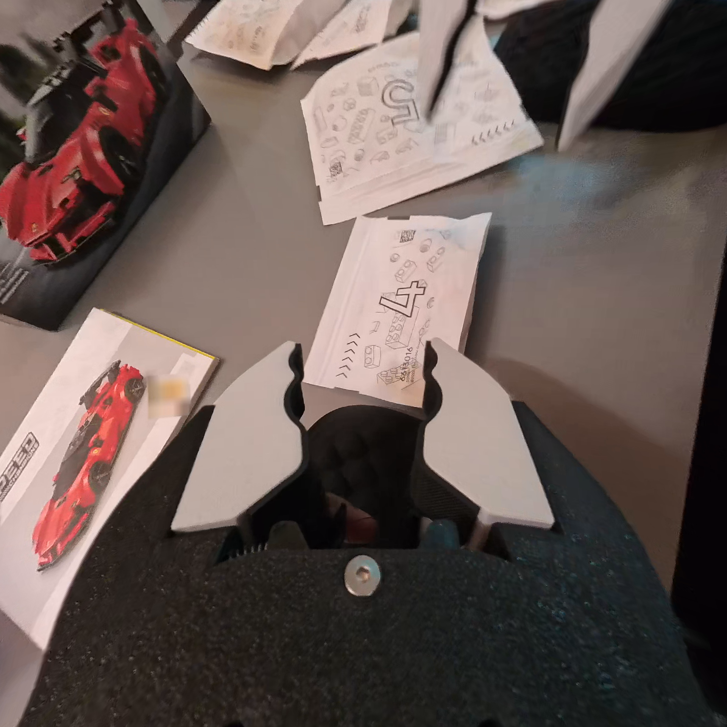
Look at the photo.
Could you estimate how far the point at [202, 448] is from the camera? ~78 millimeters
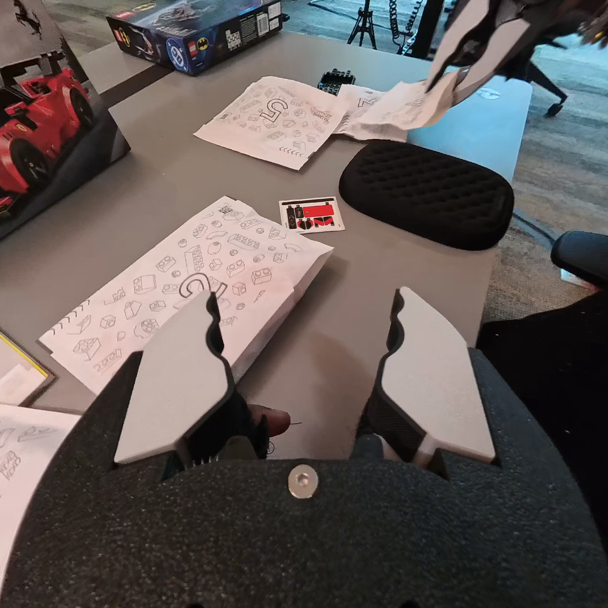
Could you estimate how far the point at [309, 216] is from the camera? ~281 millimeters
